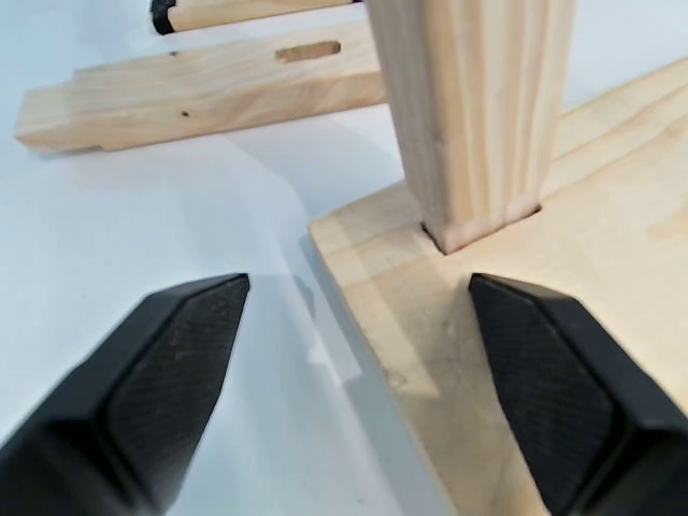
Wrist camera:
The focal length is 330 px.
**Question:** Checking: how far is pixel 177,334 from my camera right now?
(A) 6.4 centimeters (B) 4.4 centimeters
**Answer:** A

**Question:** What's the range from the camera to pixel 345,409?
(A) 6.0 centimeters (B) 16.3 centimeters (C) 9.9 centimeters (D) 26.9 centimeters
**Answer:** C

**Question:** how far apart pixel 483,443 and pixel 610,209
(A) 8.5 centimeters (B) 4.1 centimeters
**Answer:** A

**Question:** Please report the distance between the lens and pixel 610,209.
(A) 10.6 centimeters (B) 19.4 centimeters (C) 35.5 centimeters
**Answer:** A

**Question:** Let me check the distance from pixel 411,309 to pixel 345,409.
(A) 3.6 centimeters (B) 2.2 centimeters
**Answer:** A

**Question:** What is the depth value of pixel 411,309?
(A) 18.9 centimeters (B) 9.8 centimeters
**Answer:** B

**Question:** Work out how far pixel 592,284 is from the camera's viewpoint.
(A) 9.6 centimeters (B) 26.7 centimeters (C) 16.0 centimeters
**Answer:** A

